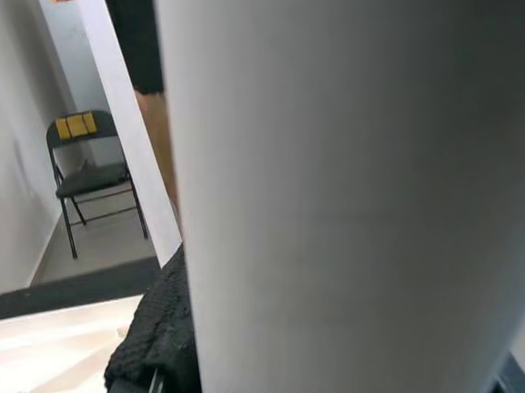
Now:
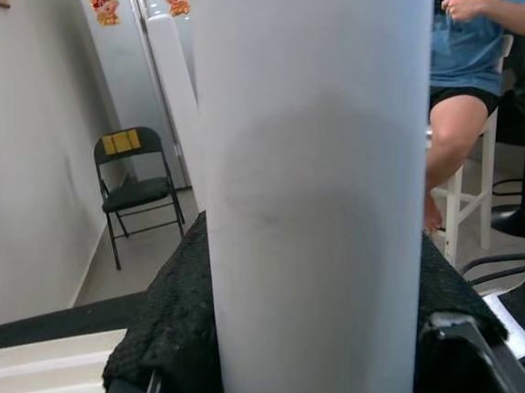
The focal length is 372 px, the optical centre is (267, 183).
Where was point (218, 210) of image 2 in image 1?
moved
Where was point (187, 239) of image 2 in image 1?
on the gripper
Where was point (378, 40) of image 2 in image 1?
out of view
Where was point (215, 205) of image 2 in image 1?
moved
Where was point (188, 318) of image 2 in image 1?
on the gripper
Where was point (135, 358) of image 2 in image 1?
on the gripper
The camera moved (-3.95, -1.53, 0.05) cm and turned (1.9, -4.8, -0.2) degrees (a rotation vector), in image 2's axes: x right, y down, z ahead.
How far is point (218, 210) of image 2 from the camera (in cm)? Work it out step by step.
Match in image 1: it moved, so can't triangulate
Depth by eye ~ 6.2 cm
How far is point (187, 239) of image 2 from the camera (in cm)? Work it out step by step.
Match in image 1: it moves with the camera, so can't triangulate
Depth by eye ~ 7.6 cm
